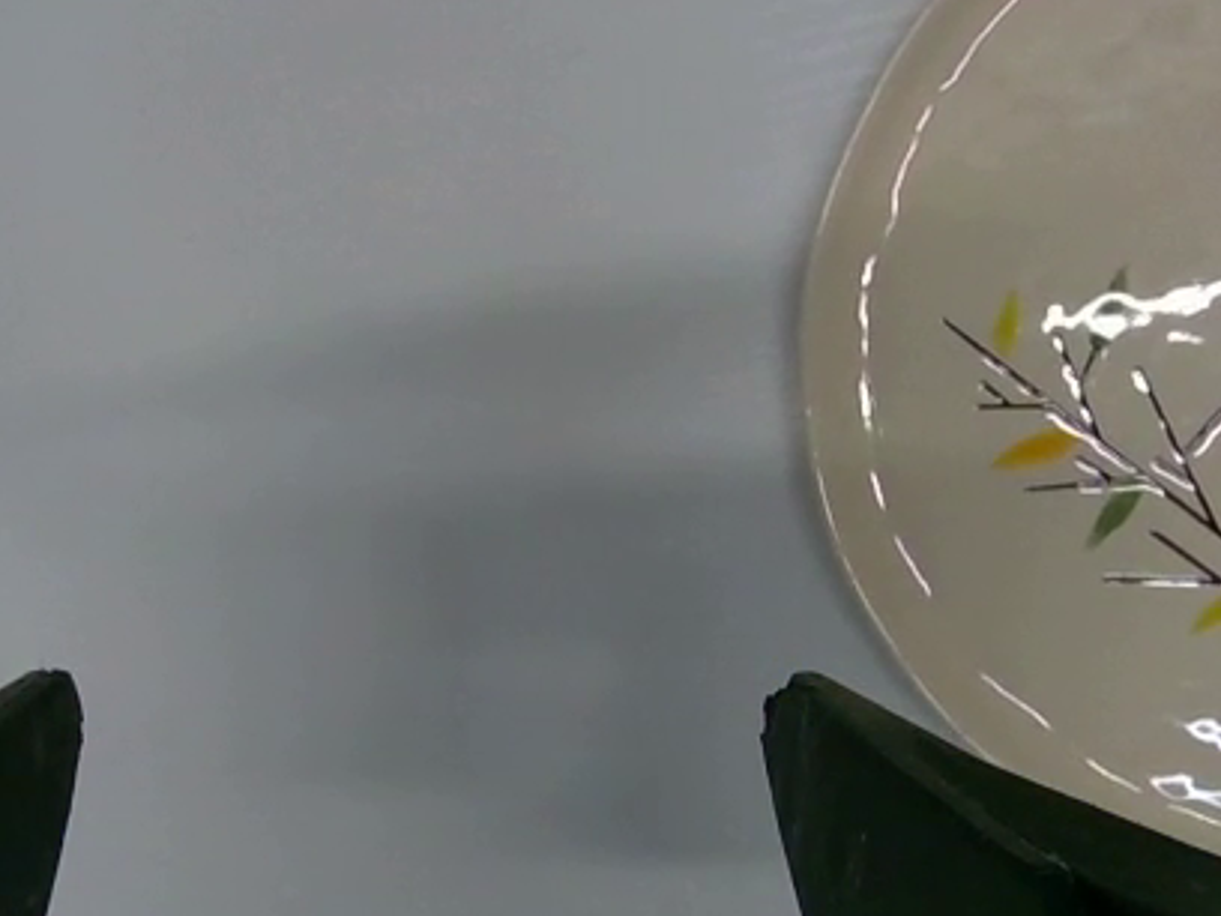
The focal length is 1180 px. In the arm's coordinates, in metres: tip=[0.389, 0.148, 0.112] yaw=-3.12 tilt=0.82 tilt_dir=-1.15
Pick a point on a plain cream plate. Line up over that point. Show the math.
Plain cream plate: at (1093, 285)
Spot straight below the gripper: (635, 563)
Error right in the picture ≈ 0.087 m
Error up in the picture ≈ 0.058 m
Picture right, in the arm's axes = (cos(yaw), sin(yaw)) = (cos(-3.12), sin(-3.12)) = (-1.000, -0.022)
Picture up, in the arm's axes = (-sin(yaw), cos(yaw)) = (0.022, -1.000)
Move = error right × picture right + error up × picture up = 0.087 × (-1.000, -0.022) + 0.058 × (0.022, -1.000) = (-0.086, -0.060) m
Goal = tip + move = (0.389, 0.148) + (-0.086, -0.060) = (0.303, 0.088) m
Distance to move = √((-0.086)² + (-0.060)²) = 0.105 m
Lined up to begin with (within 0.02 m)? 0.105 ≥ 0.02, so no
